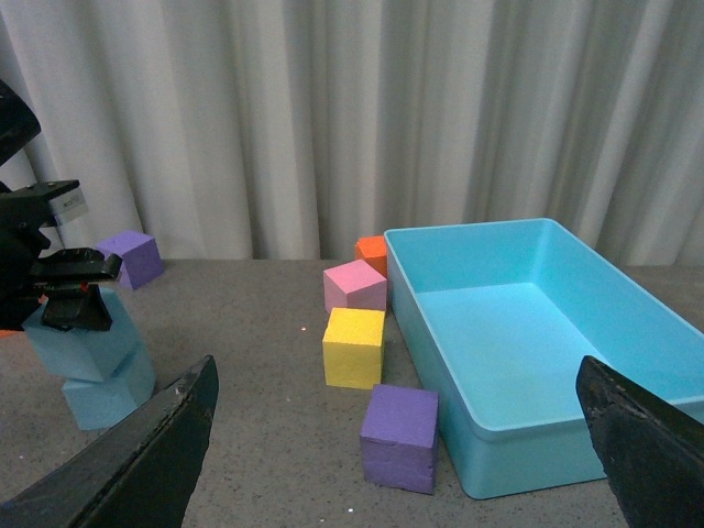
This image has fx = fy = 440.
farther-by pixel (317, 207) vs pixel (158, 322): 13.1cm
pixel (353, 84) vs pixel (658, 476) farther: pixel (353, 84)
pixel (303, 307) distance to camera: 60.0cm
